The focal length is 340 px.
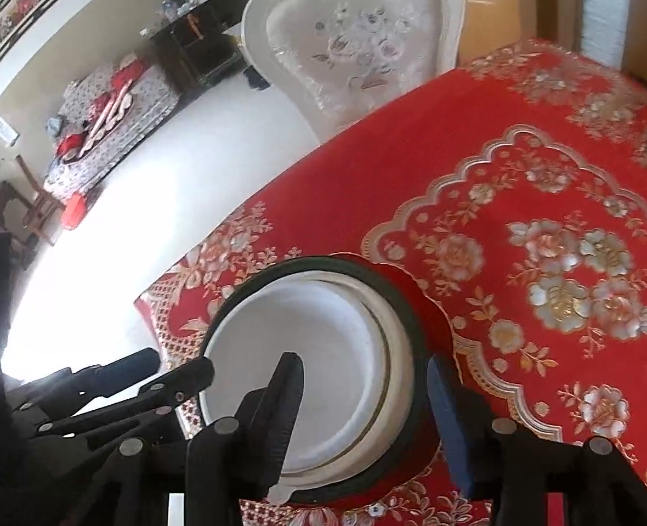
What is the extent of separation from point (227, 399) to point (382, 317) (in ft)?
0.402

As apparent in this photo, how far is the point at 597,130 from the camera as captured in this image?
0.306m

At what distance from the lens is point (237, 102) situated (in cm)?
234.4

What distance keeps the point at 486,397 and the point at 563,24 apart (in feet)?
3.494

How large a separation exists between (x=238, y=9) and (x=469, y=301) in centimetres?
331.0

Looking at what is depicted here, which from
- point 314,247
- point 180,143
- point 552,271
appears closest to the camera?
point 552,271

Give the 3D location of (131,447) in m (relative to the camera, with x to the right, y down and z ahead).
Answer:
(-0.053, 0.047, 0.069)

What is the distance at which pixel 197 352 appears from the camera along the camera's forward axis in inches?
13.71

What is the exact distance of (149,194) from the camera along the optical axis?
2110 millimetres

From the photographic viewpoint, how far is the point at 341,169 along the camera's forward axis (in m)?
0.410

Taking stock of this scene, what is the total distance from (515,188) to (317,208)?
223mm

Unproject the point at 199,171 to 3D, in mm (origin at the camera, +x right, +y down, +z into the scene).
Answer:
(-787, -572, 1979)

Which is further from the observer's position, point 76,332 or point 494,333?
point 76,332

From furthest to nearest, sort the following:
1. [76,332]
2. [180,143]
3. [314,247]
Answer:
[180,143] > [76,332] > [314,247]

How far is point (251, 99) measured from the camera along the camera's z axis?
7.476 ft

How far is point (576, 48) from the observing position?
64.3 cm

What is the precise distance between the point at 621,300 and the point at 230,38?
3.335m

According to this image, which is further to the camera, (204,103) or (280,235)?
(204,103)

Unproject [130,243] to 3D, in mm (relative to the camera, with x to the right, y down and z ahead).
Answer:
(-1238, -132, 1904)

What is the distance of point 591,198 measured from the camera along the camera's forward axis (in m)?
0.269

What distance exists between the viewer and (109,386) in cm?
16.9

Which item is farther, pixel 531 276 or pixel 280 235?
pixel 280 235

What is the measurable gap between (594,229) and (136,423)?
38.1 cm
